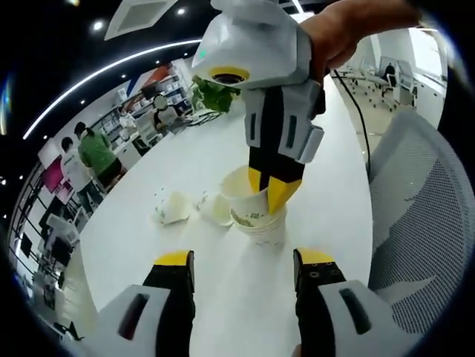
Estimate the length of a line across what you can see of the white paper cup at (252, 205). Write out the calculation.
Physical span: about 8.1 cm
Edges: (232, 171), (264, 225)
Apparent span = sqrt((264 - 232)^2 + (225 - 171)^2) = 63 px
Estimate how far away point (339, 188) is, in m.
0.281
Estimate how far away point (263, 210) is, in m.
0.174
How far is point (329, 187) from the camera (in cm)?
29.4
